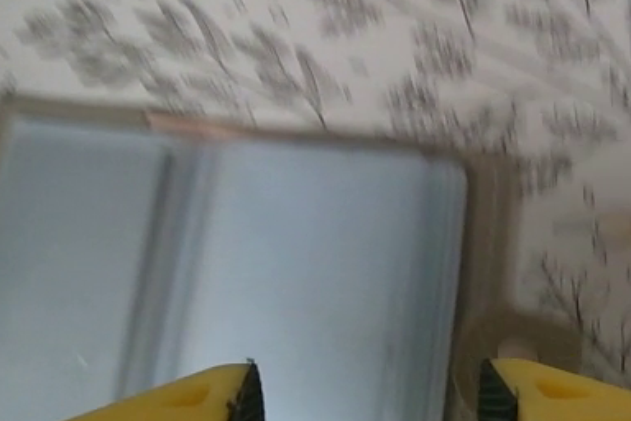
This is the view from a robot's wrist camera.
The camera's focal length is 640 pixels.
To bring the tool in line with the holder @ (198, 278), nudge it left.
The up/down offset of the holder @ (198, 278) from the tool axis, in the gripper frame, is 2.7 cm down.
